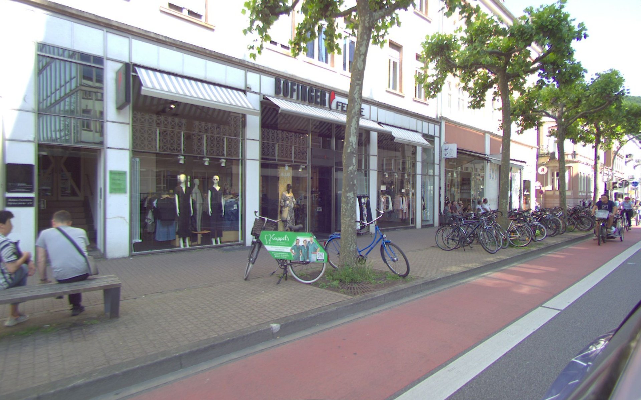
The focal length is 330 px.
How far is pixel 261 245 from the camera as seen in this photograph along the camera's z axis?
20.4 ft

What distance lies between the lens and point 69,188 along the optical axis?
11734mm

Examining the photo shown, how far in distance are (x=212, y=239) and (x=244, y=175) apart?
78.6 inches

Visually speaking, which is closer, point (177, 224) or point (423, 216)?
point (177, 224)

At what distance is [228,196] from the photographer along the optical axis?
12636 millimetres

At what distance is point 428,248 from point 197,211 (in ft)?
24.7

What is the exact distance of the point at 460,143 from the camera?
19006 millimetres

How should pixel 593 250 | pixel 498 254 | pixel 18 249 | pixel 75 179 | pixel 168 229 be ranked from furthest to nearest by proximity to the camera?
1. pixel 75 179
2. pixel 593 250
3. pixel 168 229
4. pixel 498 254
5. pixel 18 249

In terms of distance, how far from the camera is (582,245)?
11.1 metres

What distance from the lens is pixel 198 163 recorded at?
63.6 ft

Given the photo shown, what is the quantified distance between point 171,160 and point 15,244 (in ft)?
51.9

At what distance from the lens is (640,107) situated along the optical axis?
1844 centimetres

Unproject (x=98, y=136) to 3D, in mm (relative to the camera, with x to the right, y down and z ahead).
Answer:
(-4861, -1298, 7417)

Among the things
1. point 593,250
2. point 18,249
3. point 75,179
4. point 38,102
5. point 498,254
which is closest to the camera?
point 18,249

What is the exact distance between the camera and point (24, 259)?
365cm

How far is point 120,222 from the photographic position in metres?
7.70

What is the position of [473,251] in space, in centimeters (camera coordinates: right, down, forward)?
(436, 147, 916)

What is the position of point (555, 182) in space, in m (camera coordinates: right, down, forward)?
(27.74, -1.49, 38.48)

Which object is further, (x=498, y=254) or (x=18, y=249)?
(x=498, y=254)

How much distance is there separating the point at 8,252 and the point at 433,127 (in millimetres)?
16492

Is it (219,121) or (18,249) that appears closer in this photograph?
(18,249)

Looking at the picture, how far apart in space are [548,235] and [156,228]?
14010mm

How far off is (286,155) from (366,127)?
13.9m
